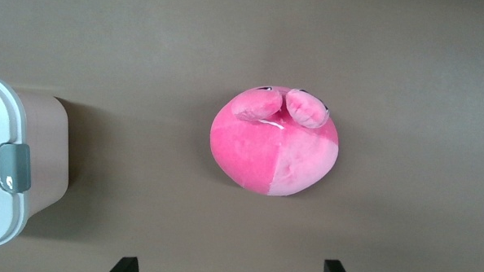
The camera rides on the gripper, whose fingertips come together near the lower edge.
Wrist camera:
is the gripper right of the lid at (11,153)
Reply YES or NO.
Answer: YES
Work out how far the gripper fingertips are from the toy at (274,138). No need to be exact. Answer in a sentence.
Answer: The separation between the fingertips and the toy at (274,138) measures 247 mm.
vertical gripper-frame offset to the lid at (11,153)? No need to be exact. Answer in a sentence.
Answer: In the wrist camera image, the vertical offset of the lid at (11,153) from the gripper's pointing line is 32 mm up.
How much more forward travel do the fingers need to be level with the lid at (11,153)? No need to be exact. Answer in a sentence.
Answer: For the fingertips to be even with the lid at (11,153), the arm must advance 234 mm.
